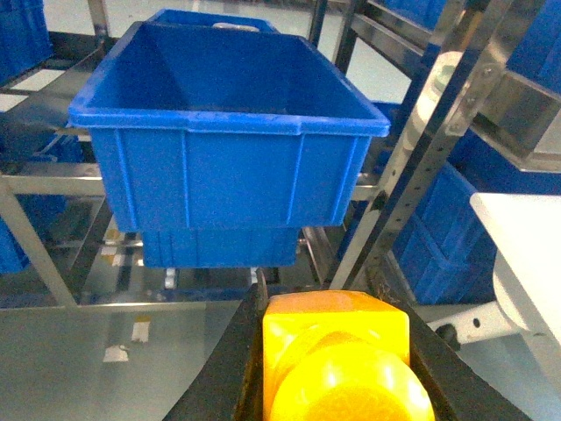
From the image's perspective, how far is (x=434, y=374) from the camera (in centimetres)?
6.7

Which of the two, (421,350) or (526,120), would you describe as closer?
(421,350)

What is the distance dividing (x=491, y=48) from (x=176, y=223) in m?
0.523

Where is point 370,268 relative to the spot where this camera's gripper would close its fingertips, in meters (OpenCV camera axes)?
(0.211, 0.114, 0.851)

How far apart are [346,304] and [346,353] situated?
1.7 centimetres

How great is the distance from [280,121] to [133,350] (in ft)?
3.118

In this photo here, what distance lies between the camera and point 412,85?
0.570 meters

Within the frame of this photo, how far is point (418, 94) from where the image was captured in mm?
550

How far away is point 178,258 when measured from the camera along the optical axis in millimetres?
941

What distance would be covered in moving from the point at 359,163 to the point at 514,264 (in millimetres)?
284

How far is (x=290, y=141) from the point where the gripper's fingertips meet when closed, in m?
0.331

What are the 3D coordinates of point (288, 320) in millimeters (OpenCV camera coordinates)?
(0, 22, 76)

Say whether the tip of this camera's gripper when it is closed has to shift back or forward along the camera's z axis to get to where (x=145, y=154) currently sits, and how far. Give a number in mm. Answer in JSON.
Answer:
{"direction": "forward", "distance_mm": 291}

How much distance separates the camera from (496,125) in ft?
1.918

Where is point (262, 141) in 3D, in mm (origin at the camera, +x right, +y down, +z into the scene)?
(-29, -87, 404)

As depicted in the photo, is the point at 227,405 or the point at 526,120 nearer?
the point at 227,405

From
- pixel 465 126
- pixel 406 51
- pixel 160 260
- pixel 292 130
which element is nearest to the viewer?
pixel 292 130

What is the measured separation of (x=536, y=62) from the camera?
58.9cm

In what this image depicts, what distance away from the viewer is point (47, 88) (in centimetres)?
71.9

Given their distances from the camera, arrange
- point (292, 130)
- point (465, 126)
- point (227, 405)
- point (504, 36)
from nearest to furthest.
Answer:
point (227, 405) < point (292, 130) < point (504, 36) < point (465, 126)

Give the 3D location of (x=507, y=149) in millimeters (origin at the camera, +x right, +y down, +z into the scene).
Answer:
(350, -110, 564)

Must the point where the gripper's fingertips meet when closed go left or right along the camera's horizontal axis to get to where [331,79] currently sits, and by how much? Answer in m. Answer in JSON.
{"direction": "right", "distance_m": 0.063}

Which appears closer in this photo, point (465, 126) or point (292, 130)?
point (292, 130)

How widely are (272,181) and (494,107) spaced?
0.405m

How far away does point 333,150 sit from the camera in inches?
17.03

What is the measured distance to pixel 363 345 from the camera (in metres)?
0.066

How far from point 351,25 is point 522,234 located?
841 millimetres
